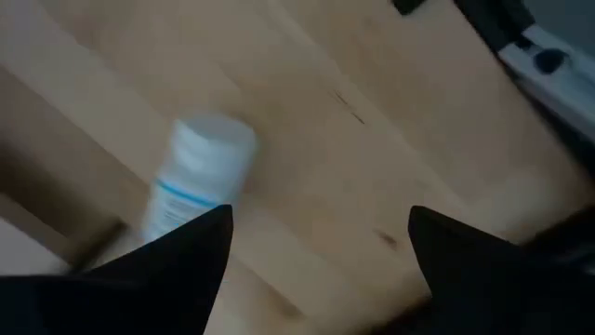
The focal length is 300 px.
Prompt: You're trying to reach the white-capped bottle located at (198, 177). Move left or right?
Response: left

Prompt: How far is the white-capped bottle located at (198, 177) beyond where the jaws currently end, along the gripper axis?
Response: 0.038 metres

